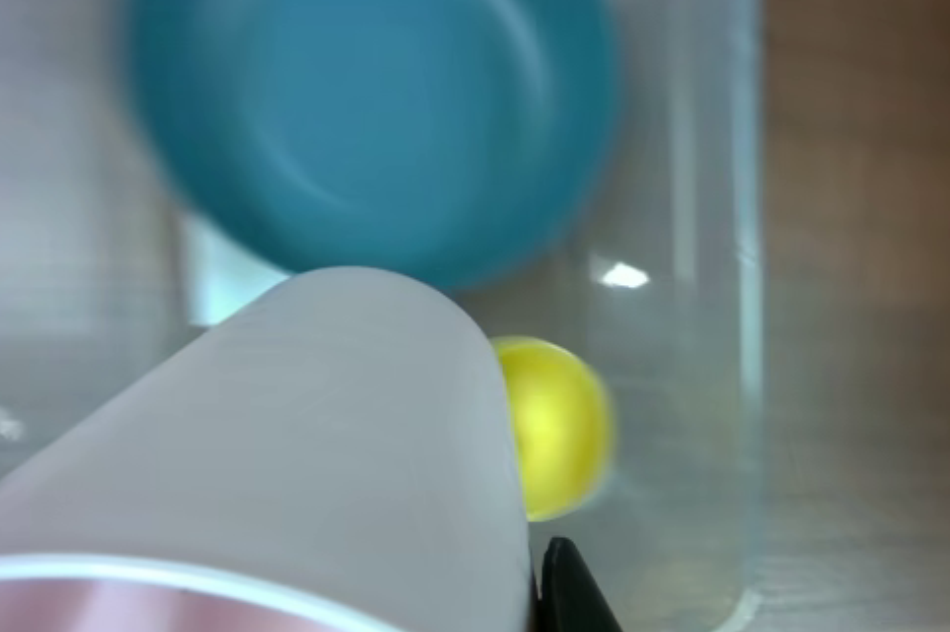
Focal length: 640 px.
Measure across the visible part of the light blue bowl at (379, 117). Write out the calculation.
Actual size ~ 19.4 cm
Edge pixels: (150, 137), (610, 137)
Size in pixels = 610 - 150 = 460 px
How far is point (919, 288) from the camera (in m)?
0.42
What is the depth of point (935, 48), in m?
0.42
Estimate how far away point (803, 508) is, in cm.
41.4
